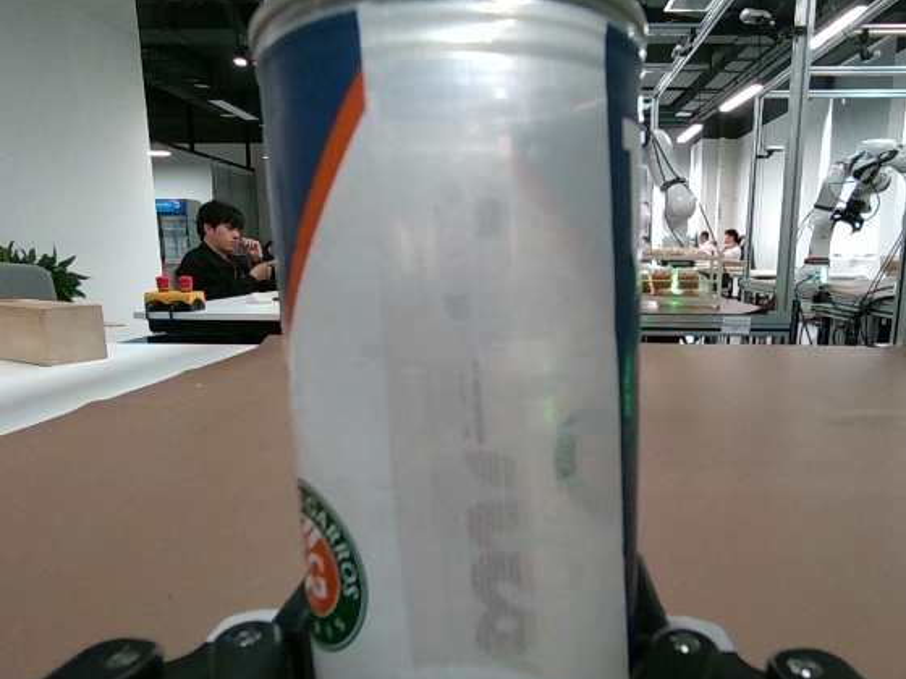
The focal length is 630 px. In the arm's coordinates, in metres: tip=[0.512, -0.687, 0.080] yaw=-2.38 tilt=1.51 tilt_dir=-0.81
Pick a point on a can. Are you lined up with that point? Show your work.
Can: pixel (450, 110)
Going straight down, the gripper lands: below the picture
Error right in the picture ≈ 0.001 m
Error up in the picture ≈ -0.061 m (measured in the arm's xy plane; from this camera angle, the point appears above the landing spot)
Picture right, in the arm's axes = (cos(yaw), sin(yaw)) = (cos(-2.38), sin(-2.38)) = (-0.724, -0.690)
Picture up, in the arm's axes = (-sin(yaw), cos(yaw)) = (0.690, -0.724)
Move = error right × picture right + error up × picture up = 0.001 × (-0.724, -0.690) + (-0.061) × (0.690, -0.724) = (-0.043, 0.043) m
Target = tip + move = (0.512, -0.687) + (-0.043, 0.043) = (0.469, -0.644) m
Length of the move = √((-0.043)² + 0.043²) = 0.061 m
Lined up (within 0.02 m)? 0.061 ≥ 0.02, so no
